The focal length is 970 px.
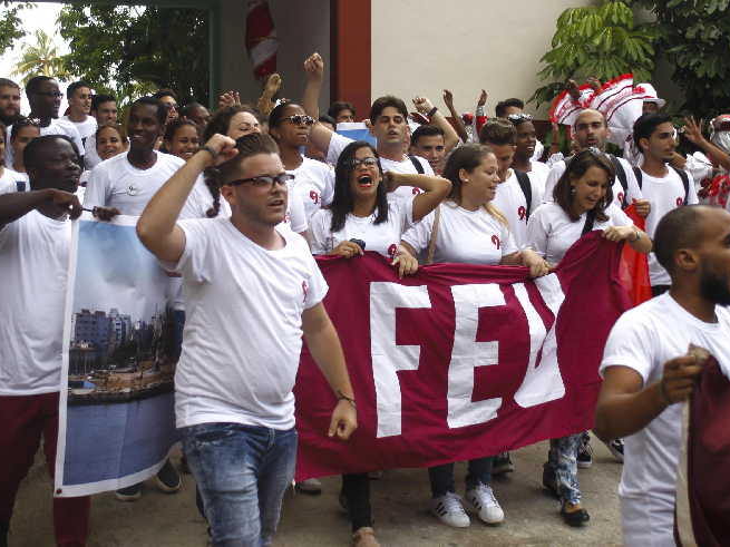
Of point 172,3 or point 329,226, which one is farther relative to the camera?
point 172,3

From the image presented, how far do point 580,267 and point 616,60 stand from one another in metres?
7.51

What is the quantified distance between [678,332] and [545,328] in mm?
2722

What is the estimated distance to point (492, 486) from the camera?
19.6 feet

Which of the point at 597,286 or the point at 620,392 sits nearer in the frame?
the point at 620,392

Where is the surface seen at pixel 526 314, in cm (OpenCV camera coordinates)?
(95, 24, 567)

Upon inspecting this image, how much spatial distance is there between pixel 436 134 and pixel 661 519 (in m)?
4.38

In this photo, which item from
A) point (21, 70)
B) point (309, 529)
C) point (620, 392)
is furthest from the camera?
point (21, 70)

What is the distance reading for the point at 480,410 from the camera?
5536mm

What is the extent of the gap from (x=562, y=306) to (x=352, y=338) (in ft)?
4.43

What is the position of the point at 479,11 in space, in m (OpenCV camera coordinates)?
(1.53, -3.50, 12.93)

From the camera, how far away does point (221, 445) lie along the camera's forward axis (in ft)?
11.1

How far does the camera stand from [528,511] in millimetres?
5588

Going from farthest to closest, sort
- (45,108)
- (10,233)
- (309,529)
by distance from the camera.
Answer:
(45,108)
(309,529)
(10,233)

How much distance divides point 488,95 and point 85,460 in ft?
32.1

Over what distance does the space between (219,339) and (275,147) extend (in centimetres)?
77

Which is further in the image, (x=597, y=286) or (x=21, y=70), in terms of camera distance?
(x=21, y=70)

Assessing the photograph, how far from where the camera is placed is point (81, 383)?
4.23 metres

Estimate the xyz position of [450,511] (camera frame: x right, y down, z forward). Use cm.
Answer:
(48, 132, 536)

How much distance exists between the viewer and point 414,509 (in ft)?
18.3

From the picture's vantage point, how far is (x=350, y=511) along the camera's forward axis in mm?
5207

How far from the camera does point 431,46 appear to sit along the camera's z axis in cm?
1267

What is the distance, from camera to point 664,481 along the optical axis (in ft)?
10.0
